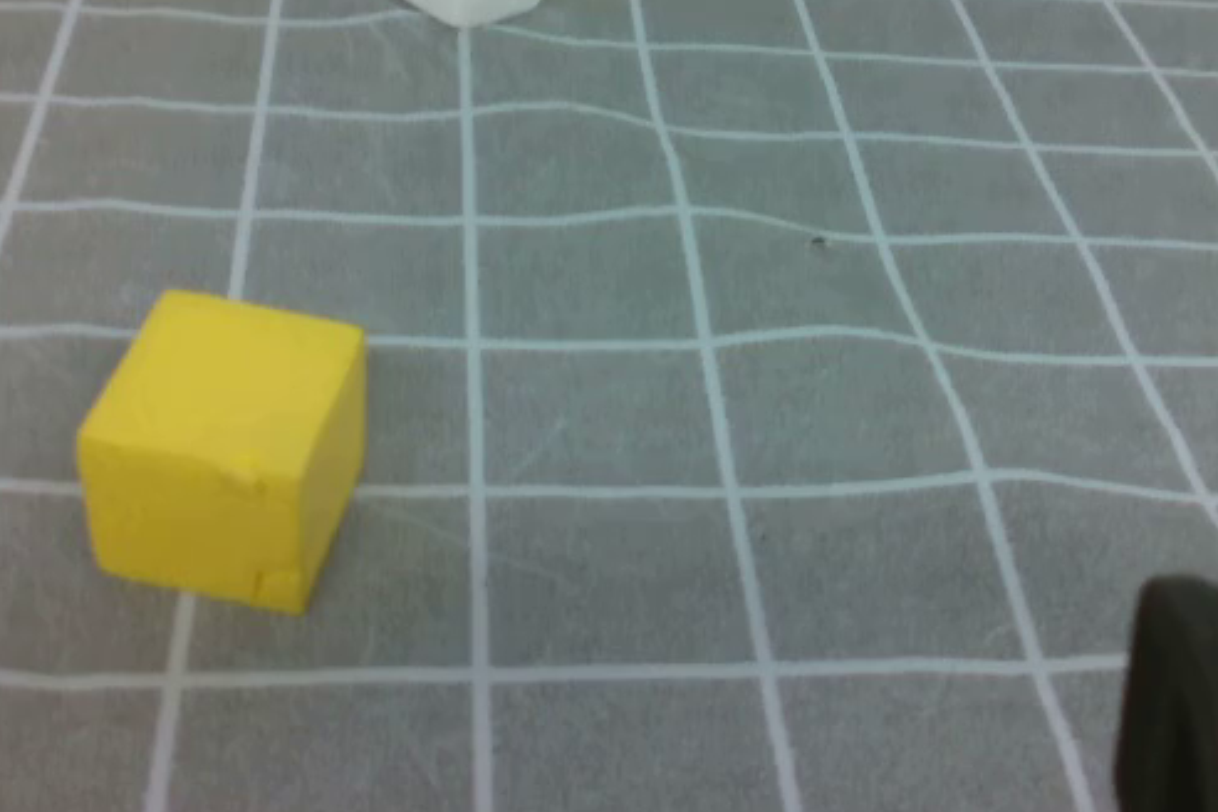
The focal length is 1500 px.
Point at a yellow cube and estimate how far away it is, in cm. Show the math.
Position in the image: (226, 429)
Opposite edges: (189, 588), (250, 305)
Apparent span = sqrt((250 - 189)^2 + (588 - 305)^2) = 289 px
Actual span ≈ 4.5 cm
Distance from the camera = focal length * actual span / apparent span = 1500 * 4.5 / 289 = 23.4 cm
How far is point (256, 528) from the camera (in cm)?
22.6
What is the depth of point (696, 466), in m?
0.27
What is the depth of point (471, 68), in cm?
36.0
